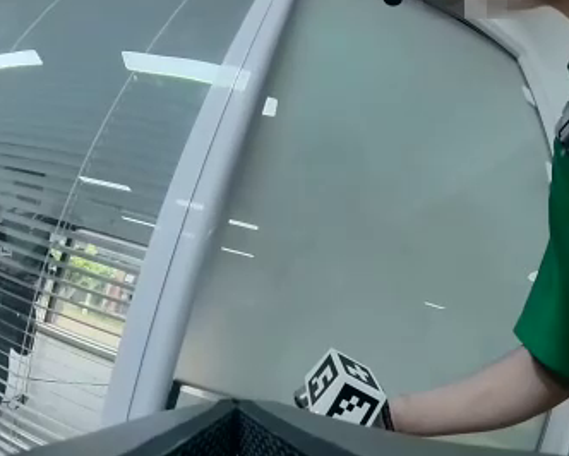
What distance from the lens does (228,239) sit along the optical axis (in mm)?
352

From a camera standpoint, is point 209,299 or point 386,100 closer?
point 209,299

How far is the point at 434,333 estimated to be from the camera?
385 mm

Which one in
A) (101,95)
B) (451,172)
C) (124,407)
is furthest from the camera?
(451,172)

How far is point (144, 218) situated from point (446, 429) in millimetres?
500

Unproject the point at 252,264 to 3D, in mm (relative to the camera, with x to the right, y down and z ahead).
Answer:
(-43, 50, 350)

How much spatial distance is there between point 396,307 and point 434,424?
0.577ft

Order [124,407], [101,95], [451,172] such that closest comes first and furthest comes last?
1. [124,407]
2. [101,95]
3. [451,172]

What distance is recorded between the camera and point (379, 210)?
1.369 feet

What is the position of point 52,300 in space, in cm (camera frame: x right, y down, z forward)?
(-31.0, 8.8, 25.1)

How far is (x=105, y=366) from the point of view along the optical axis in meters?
0.250

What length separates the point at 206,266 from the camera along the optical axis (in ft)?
1.081

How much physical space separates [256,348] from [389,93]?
527 mm

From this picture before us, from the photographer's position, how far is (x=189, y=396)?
27.9 cm

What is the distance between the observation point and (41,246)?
0.862ft

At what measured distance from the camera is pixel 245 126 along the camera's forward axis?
15.25 inches

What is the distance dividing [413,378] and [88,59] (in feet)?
2.548

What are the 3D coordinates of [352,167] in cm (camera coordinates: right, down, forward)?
(11.0, -9.9, 42.7)

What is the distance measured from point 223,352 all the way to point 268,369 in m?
0.066

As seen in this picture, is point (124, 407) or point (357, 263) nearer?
point (124, 407)

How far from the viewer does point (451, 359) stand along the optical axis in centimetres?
38.1

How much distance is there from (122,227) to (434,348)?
0.511m

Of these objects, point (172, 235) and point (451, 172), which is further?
point (451, 172)
